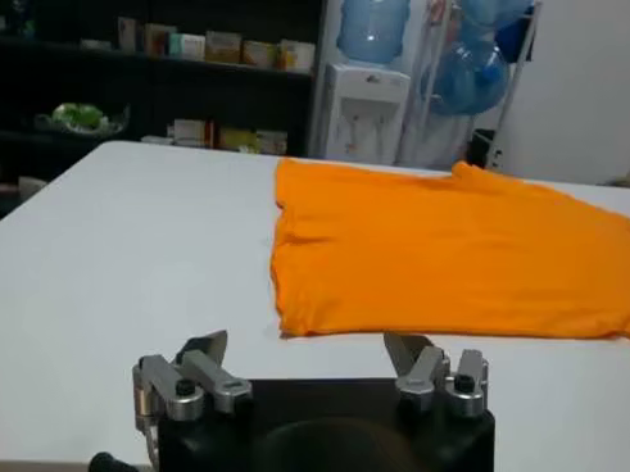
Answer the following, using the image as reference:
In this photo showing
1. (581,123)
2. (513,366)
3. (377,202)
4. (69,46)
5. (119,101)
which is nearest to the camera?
(513,366)

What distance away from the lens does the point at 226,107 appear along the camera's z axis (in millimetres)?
1964

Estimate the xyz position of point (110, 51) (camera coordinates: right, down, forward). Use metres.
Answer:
(-0.803, -0.723, 1.618)

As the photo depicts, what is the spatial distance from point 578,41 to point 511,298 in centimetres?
206.0

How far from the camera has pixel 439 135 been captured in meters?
2.107

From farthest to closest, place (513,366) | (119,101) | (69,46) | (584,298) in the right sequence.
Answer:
(119,101), (69,46), (584,298), (513,366)

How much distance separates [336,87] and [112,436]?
5.092 ft

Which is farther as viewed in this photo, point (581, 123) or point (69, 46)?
point (581, 123)

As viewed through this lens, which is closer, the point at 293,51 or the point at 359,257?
the point at 359,257

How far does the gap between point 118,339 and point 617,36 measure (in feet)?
8.033

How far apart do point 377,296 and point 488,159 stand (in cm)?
164.5

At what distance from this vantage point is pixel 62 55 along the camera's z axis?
1.797 m

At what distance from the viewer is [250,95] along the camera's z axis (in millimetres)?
1951

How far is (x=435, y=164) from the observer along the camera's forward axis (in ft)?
7.130

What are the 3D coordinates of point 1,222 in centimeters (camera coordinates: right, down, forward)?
(-33.0, -1.4, 42.3)

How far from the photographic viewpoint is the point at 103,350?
28.7 centimetres

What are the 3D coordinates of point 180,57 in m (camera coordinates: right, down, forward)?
(-0.568, -0.751, 1.753)

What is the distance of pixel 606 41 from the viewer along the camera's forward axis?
6.518ft

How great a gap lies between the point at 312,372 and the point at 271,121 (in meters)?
1.838

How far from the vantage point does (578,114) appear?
2.122 meters

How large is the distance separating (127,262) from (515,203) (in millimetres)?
574

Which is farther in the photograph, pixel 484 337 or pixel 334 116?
pixel 334 116

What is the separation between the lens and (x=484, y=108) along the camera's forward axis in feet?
5.556
